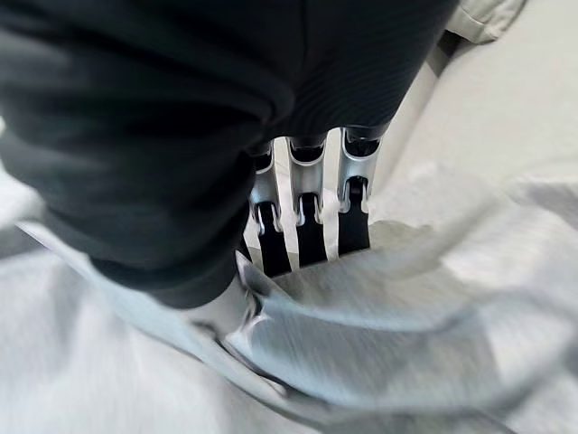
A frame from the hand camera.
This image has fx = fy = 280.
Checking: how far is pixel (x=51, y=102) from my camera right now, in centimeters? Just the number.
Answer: 4.3
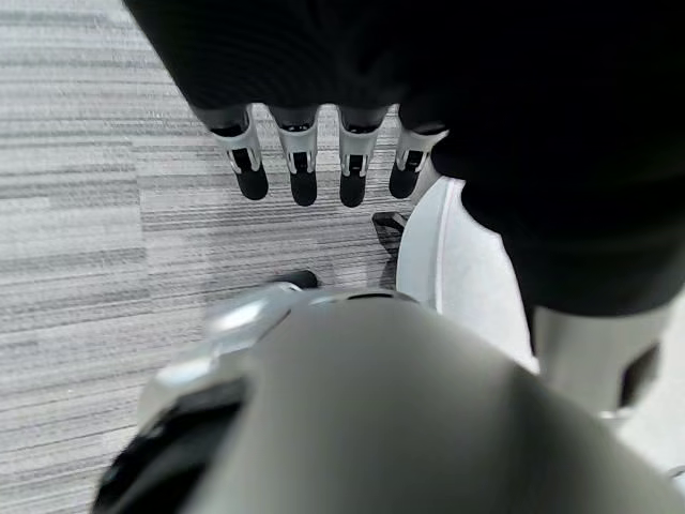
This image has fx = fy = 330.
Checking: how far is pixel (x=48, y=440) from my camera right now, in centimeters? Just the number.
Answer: 53.7
